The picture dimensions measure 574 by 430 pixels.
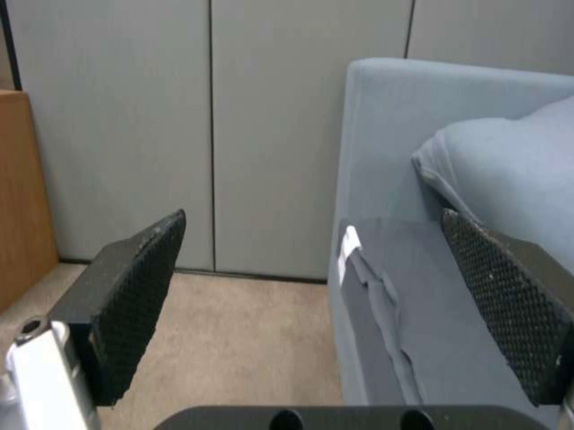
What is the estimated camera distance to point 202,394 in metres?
0.645

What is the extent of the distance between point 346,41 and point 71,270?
41.68 inches

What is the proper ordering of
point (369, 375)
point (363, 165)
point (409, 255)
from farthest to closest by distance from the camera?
point (363, 165), point (409, 255), point (369, 375)

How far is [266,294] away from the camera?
0.943 meters

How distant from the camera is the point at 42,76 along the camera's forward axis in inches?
33.35

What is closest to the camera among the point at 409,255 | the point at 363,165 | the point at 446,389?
the point at 446,389

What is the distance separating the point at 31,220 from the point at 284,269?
0.802 m

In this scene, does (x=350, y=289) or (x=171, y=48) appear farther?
(x=171, y=48)

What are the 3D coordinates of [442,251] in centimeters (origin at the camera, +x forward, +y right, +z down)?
(51.2, 27.6, 4.8)

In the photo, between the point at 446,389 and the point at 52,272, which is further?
the point at 52,272

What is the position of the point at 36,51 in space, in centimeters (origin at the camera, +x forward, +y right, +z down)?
(82.9, -71.7, -35.4)

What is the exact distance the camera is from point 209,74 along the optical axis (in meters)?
0.837

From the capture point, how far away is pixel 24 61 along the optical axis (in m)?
0.837

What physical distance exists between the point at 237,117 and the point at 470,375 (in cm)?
74.8

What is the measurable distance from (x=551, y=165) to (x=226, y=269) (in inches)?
34.37

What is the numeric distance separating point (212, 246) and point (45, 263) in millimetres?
554

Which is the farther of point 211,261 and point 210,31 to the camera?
point 211,261

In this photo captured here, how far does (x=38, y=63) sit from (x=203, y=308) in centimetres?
71.7

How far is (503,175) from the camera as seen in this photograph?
45.7 cm

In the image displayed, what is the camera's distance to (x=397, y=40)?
782 millimetres

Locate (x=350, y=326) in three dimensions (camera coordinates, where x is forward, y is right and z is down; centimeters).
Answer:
(46.5, 10.2, 13.4)

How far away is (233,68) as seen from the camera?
82.7 centimetres

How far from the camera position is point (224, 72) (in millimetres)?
831
